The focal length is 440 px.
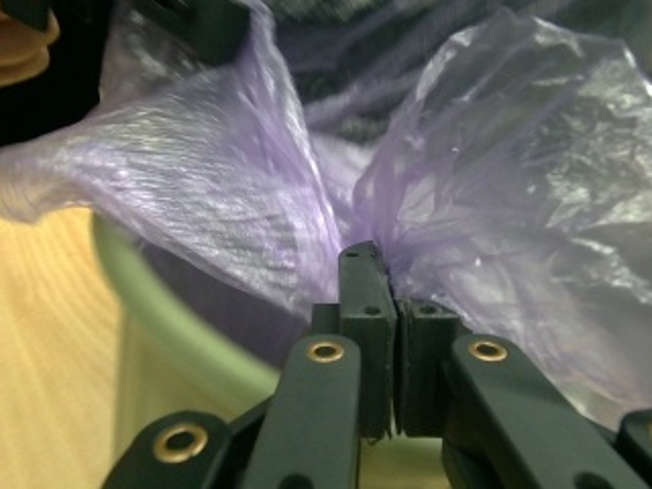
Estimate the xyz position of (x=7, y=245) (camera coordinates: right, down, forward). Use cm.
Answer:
(-28.1, 0.1, 39.9)

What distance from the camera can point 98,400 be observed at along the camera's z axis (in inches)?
11.93

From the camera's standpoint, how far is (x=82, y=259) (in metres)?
0.418

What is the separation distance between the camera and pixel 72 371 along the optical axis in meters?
0.316

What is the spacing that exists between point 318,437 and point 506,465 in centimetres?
2.2

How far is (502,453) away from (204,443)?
3.6cm

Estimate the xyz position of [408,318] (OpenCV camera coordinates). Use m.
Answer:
(0.015, 0.013, 0.079)

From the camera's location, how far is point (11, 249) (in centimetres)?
39.6

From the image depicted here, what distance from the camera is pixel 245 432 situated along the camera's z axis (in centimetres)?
6.0

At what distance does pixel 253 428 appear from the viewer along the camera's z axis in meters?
0.062

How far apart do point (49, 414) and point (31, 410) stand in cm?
1.1

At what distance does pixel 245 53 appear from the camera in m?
0.156

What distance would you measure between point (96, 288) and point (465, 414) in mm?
395

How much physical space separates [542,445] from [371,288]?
4.1 centimetres

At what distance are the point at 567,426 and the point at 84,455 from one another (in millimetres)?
299

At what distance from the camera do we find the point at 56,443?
0.889 ft

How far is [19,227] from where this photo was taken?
0.424 metres

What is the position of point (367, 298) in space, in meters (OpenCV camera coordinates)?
(0.008, 0.010, 0.082)
